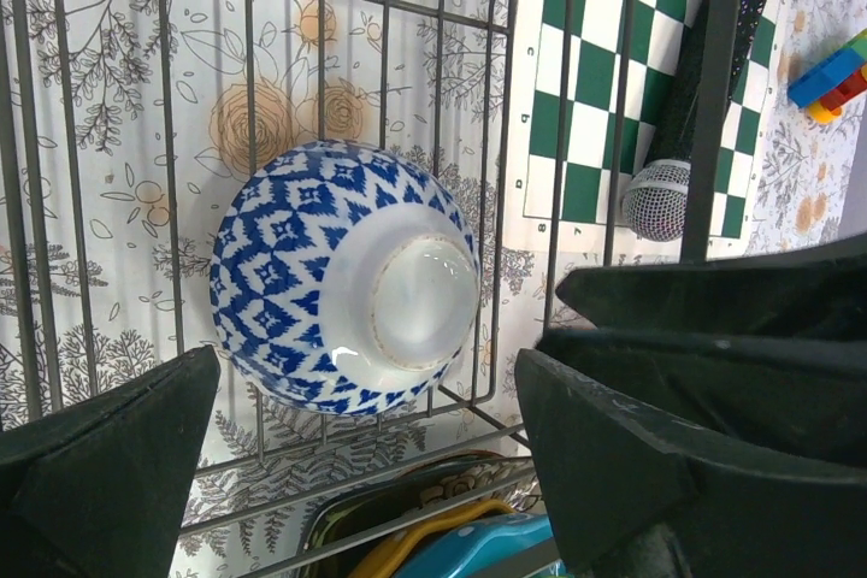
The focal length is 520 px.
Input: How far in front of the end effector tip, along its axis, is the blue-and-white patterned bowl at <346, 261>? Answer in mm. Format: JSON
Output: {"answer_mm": 34}
